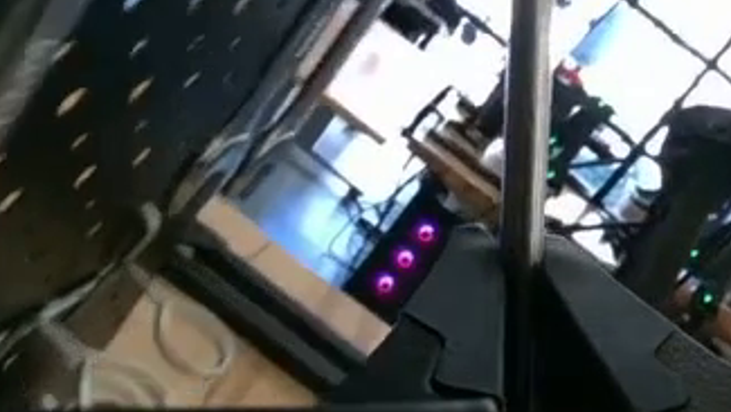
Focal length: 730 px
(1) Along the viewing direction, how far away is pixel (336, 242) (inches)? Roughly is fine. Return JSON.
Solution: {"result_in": 101}
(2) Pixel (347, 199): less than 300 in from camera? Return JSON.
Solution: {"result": true}
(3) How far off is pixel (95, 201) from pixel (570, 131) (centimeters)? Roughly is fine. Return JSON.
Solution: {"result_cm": 230}
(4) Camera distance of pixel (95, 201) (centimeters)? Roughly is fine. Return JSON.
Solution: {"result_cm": 19}
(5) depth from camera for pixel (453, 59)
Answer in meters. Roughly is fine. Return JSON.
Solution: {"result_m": 3.53}
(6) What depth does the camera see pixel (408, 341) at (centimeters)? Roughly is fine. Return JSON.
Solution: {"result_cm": 7}
